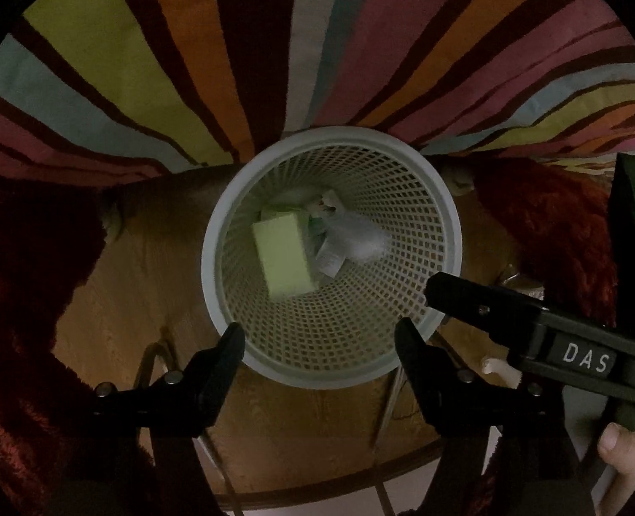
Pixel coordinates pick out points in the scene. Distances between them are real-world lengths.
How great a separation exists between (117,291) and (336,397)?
20.87 inches

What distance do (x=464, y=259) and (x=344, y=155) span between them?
1.480 feet

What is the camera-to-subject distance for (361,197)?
367 mm

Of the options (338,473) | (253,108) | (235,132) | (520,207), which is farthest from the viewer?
(338,473)

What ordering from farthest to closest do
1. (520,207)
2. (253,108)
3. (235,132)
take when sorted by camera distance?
(520,207)
(235,132)
(253,108)

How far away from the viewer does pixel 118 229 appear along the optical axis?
0.355 m

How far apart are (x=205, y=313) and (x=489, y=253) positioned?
66.7 cm

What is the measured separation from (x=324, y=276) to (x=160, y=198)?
12.56 inches

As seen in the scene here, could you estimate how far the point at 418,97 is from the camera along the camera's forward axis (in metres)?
0.121

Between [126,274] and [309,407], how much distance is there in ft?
1.609

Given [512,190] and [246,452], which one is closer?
[512,190]

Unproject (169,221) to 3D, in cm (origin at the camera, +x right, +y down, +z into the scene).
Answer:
(-25.3, -6.3, 39.0)

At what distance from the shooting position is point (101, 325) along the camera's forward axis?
38.8cm

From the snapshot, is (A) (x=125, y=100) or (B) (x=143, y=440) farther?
(B) (x=143, y=440)

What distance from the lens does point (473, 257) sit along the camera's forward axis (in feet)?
1.794

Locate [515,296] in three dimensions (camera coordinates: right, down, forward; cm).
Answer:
(7.3, 1.4, 7.5)

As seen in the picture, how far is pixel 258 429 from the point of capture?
1.729 feet

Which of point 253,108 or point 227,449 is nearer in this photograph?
point 253,108

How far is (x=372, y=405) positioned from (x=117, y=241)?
0.686m

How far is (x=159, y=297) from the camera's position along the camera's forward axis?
1.354 feet

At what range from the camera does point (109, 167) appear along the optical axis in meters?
0.145

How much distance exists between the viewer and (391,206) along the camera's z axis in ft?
1.032

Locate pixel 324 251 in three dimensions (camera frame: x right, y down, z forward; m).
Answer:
(0.011, -0.011, 0.424)
